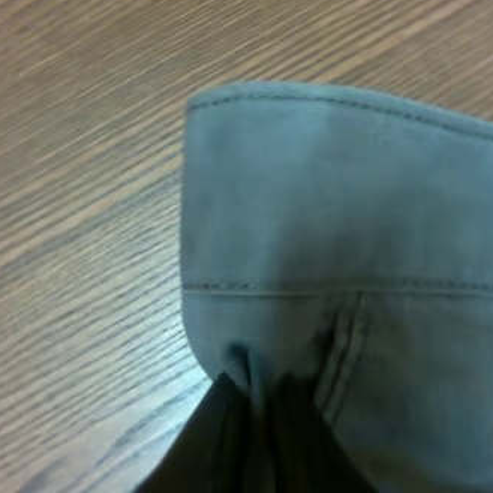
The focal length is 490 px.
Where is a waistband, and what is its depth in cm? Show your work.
Pixel: (360, 191)
Opposite edges: (458, 293), (467, 116)
Apparent size = √((467 - 458)² + (293 - 116)²) = 177 px
Real size ≈ 7.6 cm
Distance from the camera = focal length · real size / apparent size = 490 · 7.6 / 177 = 21.0 cm
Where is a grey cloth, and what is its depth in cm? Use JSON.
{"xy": [447, 262], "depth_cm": 20.1}
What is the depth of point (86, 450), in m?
0.203
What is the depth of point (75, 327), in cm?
21.5
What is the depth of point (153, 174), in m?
0.226
